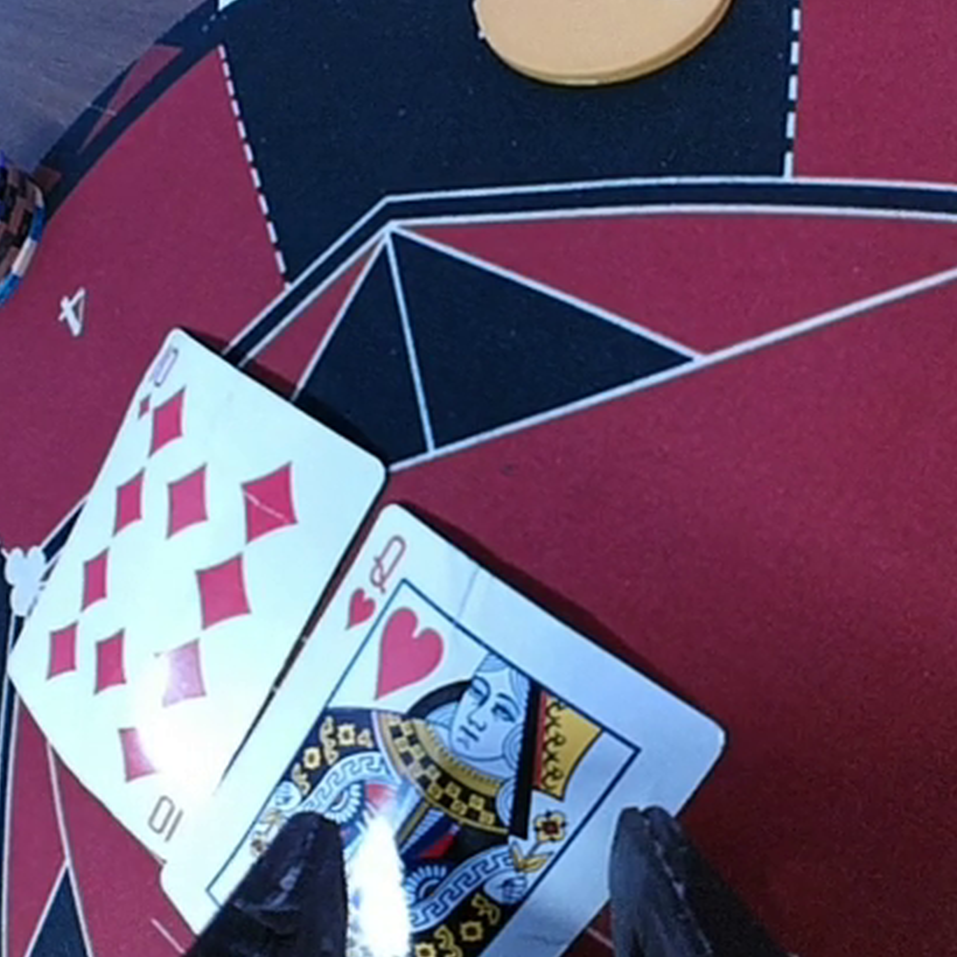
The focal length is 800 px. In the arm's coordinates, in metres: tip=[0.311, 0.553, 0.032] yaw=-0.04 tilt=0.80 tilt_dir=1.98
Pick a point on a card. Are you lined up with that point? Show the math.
Card: pixel (477, 745)
Spot straight below the gripper: (502, 834)
Gap right in the image ≈ -0.004 m
Gap up in the image ≈ 0.014 m
Image right, in the arm's axes = (cos(yaw), sin(yaw)) = (cos(-0.04), sin(-0.04)) = (0.999, -0.040)
Image up, in the arm's axes = (-sin(yaw), cos(yaw)) = (0.040, 0.999)
Move = gap right · image right + gap up · image up = -0.004 · (0.999, -0.040) + 0.014 · (0.040, 0.999) = (-0.003, 0.014) m
Target = tip + move = (0.311, 0.553) + (-0.003, 0.014) = (0.308, 0.567) m
Distance to move = √((-0.003)² + 0.014²) = 0.014 m
Lined up (within 0.02 m)? 0.014 < 0.02, so yes
